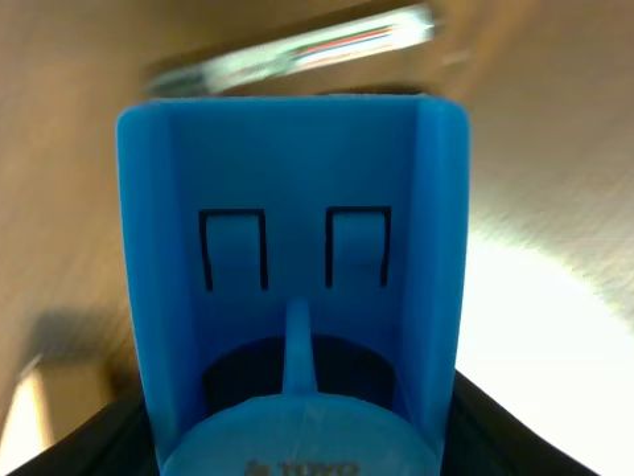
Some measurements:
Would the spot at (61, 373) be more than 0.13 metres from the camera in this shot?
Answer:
Yes
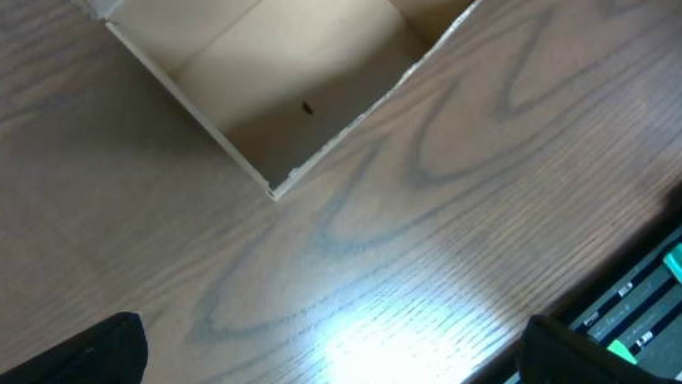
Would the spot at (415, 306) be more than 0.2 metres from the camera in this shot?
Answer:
Yes
